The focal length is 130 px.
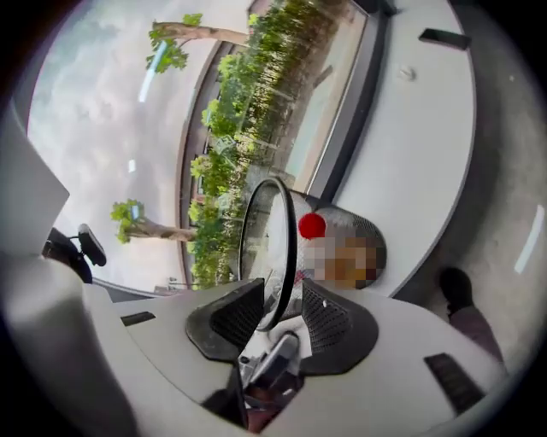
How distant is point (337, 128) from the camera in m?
0.357

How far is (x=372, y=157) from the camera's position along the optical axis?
11.83 inches

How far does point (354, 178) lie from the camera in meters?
0.355

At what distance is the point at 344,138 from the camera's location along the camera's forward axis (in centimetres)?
33.3

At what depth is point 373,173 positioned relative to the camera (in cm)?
29.8

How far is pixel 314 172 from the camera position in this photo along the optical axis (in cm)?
44.6

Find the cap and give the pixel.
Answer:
[311,225]

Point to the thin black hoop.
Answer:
(290, 230)
